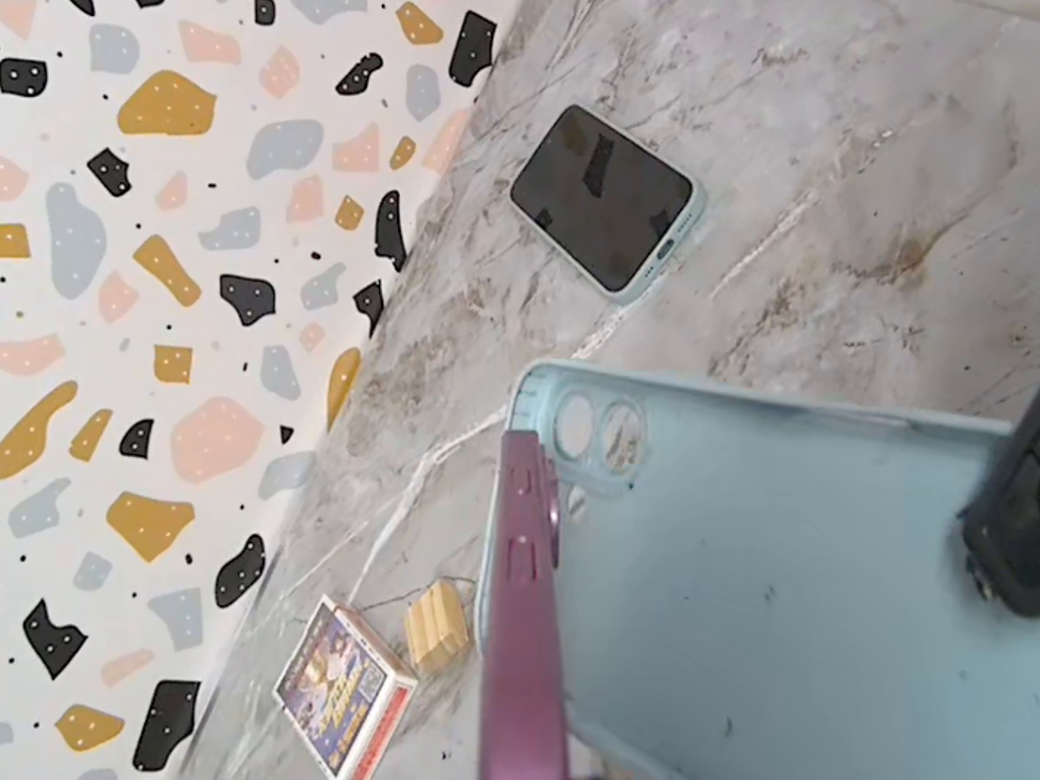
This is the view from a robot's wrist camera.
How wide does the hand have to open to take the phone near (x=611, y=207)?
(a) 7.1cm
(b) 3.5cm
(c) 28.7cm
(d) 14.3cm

(a)

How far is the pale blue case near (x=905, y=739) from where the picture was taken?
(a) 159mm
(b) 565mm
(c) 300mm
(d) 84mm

(a)

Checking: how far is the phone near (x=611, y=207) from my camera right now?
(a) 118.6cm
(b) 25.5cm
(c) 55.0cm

(c)

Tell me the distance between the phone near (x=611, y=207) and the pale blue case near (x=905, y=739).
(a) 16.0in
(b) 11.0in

(a)

